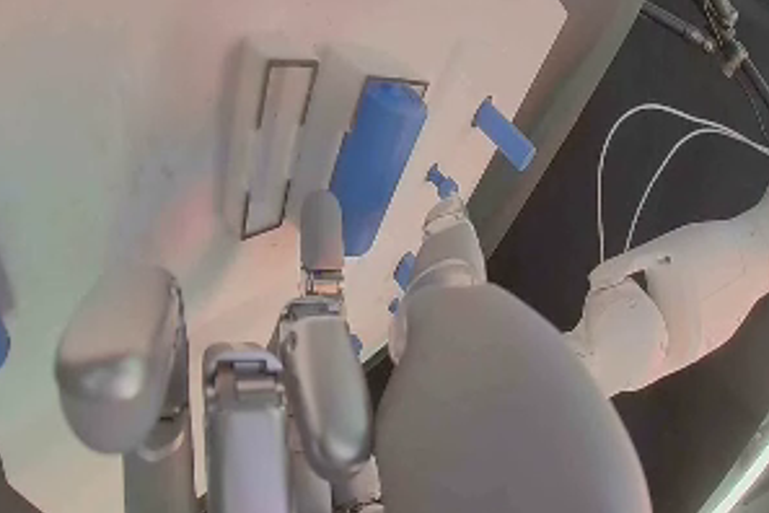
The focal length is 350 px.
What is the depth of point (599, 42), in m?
0.370
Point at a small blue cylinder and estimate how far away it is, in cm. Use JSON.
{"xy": [490, 123], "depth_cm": 21.1}
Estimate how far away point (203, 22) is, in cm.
7.3
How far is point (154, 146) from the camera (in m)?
0.084
